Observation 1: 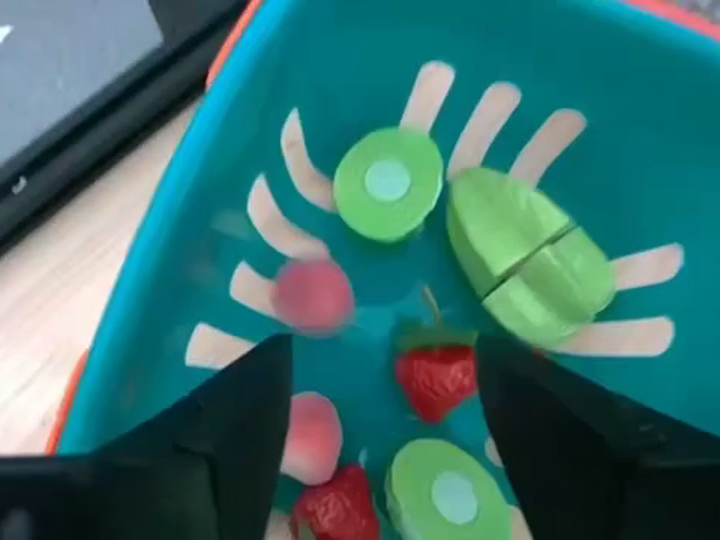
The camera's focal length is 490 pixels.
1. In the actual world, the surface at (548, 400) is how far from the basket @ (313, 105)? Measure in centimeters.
approx. 12.5 centimetres
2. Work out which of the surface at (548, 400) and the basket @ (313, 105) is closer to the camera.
the surface at (548, 400)
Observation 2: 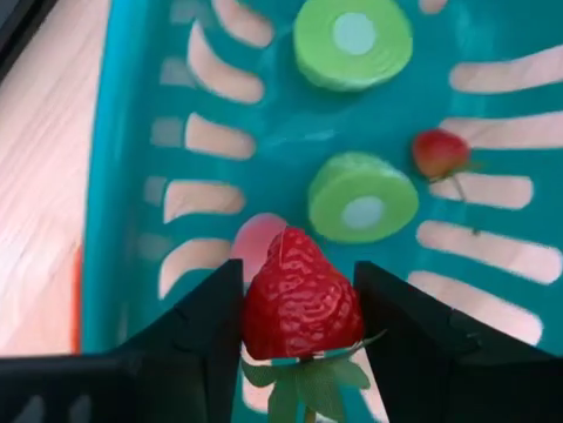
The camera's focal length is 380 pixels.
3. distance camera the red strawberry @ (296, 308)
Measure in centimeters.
approx. 8.6 centimetres
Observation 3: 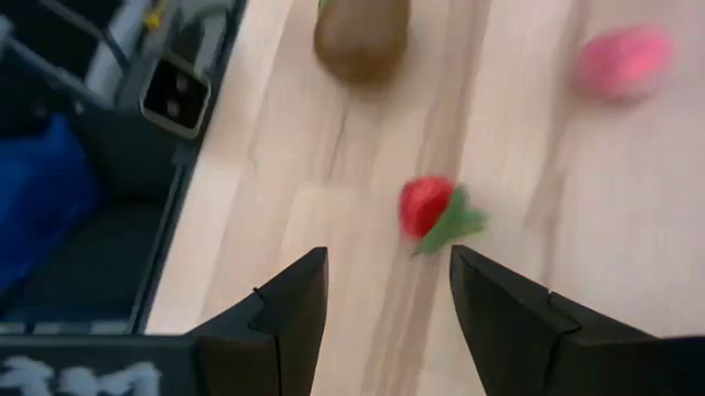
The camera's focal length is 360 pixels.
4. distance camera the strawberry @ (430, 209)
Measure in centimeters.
approx. 15.7 centimetres
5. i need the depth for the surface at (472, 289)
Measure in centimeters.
approx. 8.8 centimetres
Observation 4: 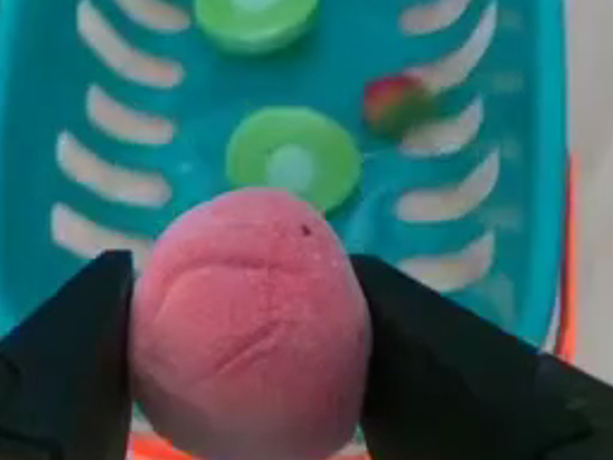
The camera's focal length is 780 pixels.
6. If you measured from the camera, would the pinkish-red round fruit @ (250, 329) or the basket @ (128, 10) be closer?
the pinkish-red round fruit
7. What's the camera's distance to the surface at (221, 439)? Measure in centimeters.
approx. 8.9 centimetres
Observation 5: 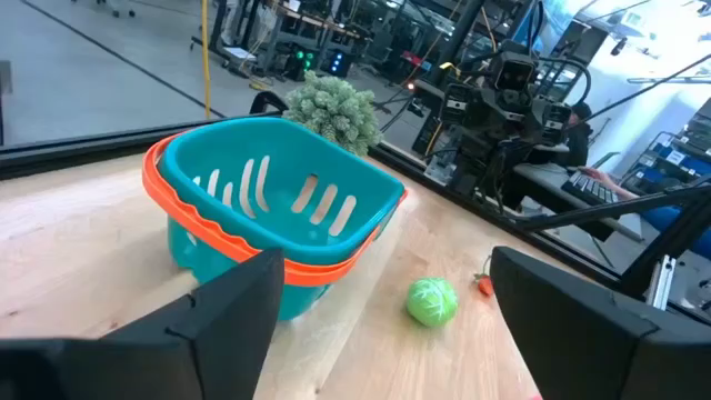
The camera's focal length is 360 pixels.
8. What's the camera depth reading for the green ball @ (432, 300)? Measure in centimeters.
approx. 34.0 centimetres
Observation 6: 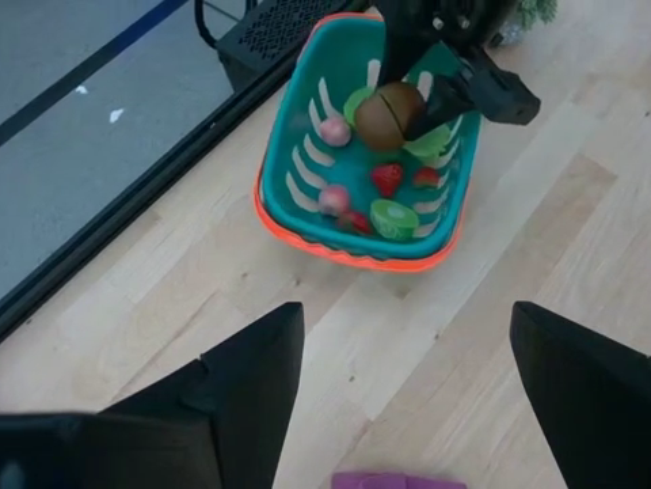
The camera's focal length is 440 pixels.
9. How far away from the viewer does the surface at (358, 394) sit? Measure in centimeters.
approx. 38.1 centimetres
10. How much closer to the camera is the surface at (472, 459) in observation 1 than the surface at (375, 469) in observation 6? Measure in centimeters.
17.9 centimetres
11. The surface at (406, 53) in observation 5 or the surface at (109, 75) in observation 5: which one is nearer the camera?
the surface at (109, 75) in observation 5
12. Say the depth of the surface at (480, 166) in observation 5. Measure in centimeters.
approx. 72.3 centimetres
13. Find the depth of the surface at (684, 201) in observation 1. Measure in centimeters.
approx. 16.9 centimetres
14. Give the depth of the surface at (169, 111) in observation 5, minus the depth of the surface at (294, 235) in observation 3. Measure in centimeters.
224.3 centimetres
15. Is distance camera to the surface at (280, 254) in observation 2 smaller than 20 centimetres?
yes
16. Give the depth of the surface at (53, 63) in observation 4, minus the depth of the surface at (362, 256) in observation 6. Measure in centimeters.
-8.8 centimetres
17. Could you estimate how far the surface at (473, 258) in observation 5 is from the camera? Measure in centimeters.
approx. 53.9 centimetres
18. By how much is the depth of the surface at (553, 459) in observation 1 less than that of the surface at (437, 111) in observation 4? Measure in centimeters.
22.8 centimetres
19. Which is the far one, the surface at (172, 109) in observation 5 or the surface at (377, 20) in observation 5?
the surface at (377, 20) in observation 5
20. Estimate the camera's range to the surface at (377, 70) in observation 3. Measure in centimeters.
approx. 18.4 centimetres
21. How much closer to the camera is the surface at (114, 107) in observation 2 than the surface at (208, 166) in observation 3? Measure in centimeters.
17.7 centimetres
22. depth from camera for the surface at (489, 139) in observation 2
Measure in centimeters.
approx. 18.0 centimetres
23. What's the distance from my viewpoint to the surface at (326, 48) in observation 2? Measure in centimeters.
approx. 15.4 centimetres
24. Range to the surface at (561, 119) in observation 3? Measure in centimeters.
approx. 16.7 centimetres
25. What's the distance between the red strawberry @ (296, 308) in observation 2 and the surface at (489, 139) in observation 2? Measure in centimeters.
approx. 14.3 centimetres
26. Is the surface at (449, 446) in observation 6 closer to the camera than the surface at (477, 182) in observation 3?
no
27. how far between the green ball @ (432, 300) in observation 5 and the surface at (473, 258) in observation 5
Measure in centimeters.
approx. 22.4 centimetres
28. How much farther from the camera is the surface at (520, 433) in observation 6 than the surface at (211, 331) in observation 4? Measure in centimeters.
26.9 centimetres
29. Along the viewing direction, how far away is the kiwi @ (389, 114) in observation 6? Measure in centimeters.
approx. 37.2 centimetres
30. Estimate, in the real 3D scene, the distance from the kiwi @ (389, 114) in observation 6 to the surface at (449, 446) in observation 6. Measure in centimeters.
approx. 28.6 centimetres
